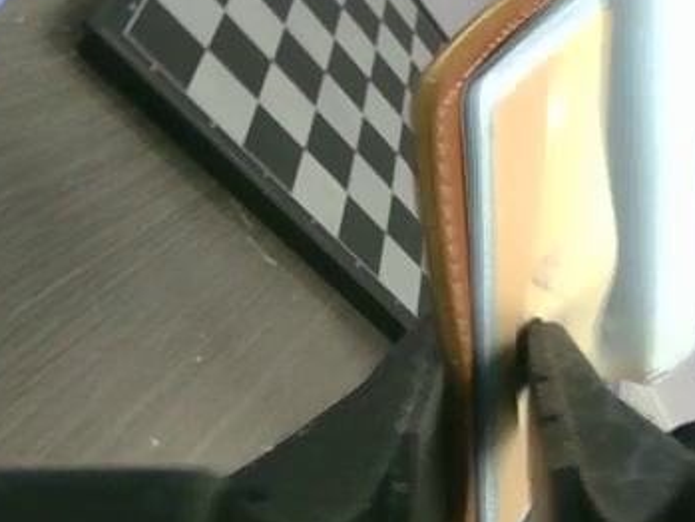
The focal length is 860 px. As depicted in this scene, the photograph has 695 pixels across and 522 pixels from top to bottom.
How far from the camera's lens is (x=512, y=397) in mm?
134

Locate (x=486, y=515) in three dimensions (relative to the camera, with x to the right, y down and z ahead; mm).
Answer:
(22, 39, 131)

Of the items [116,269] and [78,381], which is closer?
[78,381]

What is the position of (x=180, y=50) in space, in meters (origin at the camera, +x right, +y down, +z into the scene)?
(-0.074, -0.096, 0.406)

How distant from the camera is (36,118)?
1.160ft

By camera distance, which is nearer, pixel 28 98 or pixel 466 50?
pixel 466 50

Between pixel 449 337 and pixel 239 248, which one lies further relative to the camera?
pixel 239 248

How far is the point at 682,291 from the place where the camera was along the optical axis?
0.630 ft

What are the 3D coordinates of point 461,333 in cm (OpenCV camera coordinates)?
(1.6, 1.0, 11.8)

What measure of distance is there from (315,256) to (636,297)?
0.281m

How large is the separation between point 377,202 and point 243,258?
0.107 m

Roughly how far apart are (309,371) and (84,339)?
12.5 cm

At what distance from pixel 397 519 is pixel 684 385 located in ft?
2.763

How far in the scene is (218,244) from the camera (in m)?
0.411

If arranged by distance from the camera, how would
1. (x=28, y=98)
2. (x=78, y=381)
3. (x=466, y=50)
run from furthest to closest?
(x=28, y=98)
(x=78, y=381)
(x=466, y=50)

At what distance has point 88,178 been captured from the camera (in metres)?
0.364

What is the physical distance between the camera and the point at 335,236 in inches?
17.91

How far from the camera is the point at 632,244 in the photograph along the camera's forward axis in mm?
177

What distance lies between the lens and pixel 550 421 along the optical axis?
0.092m

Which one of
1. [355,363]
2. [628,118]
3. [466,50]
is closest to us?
[466,50]

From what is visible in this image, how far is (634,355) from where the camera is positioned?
19.0 cm

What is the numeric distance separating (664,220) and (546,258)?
0.169 ft

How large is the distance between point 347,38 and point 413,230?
0.129 meters
